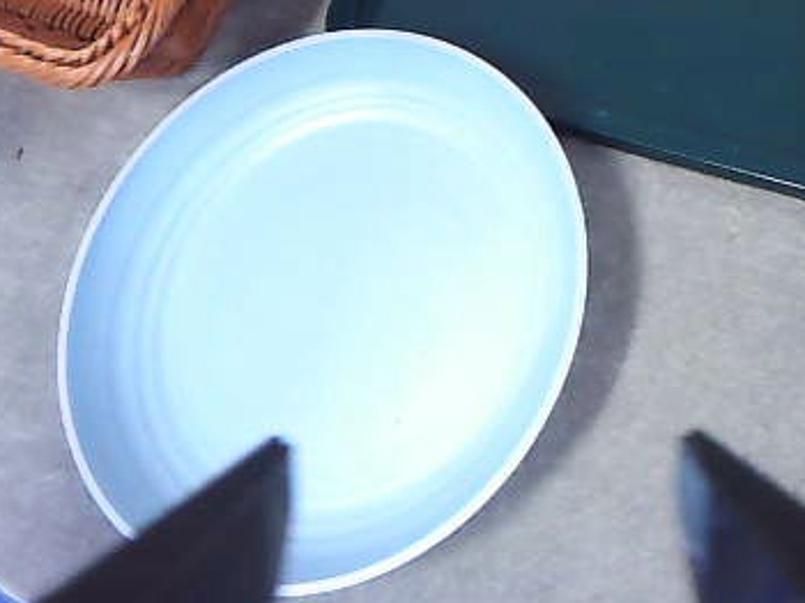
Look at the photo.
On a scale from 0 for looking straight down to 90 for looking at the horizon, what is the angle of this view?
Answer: 30°
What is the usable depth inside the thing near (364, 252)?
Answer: 0.028m
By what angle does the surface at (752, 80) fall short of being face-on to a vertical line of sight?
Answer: 1°
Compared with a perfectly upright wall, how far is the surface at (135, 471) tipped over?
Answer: 27°
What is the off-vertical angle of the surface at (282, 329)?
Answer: 89°
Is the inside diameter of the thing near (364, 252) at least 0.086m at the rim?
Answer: yes
